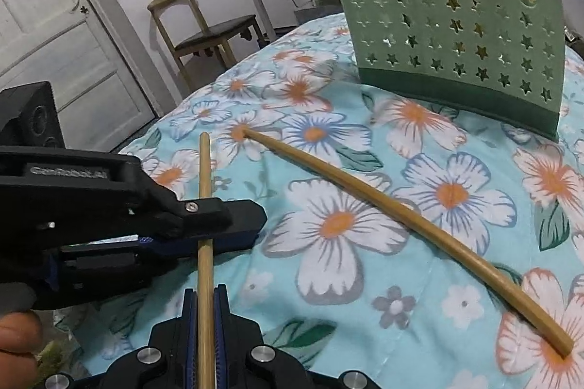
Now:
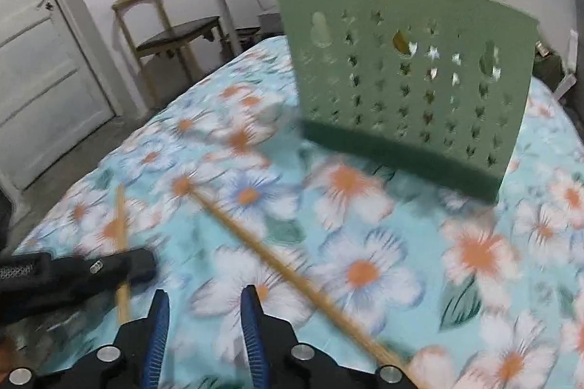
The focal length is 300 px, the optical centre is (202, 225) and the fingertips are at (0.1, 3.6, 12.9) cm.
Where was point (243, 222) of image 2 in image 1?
[315, 155]
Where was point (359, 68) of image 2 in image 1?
[409, 7]
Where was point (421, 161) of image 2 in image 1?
[481, 99]
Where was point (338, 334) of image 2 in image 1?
[440, 258]
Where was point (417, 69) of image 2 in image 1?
[463, 2]
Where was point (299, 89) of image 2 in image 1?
[354, 35]
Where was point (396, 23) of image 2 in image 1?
out of view
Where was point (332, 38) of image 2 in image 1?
out of view
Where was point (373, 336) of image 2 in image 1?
[478, 257]
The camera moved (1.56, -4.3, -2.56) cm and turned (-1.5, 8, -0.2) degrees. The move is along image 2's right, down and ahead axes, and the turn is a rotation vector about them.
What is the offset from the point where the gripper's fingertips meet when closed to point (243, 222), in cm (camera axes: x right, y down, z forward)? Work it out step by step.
Same point in image 1: (315, 155)
Lens distortion: small
Corrected for the turn = (315, 155) rotated by (1.5, -8, 0.2) degrees = (270, 150)
Parallax in y = 150 - 222 = -72 px
Pixels from centre = 150 - 225 = -75 px
Depth = (focal length · move down - pixels from centre · move ahead) / parallax = (300 · (-4.3) - (-75) · (-2.56)) / (-72) = (-1290 - 192) / (-72) = -1482 / (-72) = 20.6 cm
Right of the camera = (x - centre x) · depth / focal length = (243 - 202) · 20.6 / 300 = 2.8 cm
Down from the camera = (y - centre y) · depth / focal length = (222 - 225) · 20.6 / 300 = -0.2 cm
From the fingertips = (right, down, depth) - fingertips = (2.8, -0.2, 20.6) - (0.1, 3.6, 12.9) = (2.7, -3.8, 7.7) cm
Would the fingertips close on that exact spot? no
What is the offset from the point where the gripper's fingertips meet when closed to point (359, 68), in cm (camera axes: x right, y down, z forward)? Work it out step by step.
Same point in image 1: (409, 7)
Lens distortion: too large to triangulate
Estimated depth ≈ 16.2 cm
Right of the camera ≈ 10.7 cm
Down from the camera ≈ -10.7 cm
From the fingertips = (right, down, depth) - fingertips = (10.7, -10.7, 16.2) - (0.1, 3.6, 12.9) = (10.6, -14.3, 3.3) cm
Would the fingertips close on that exact spot? no
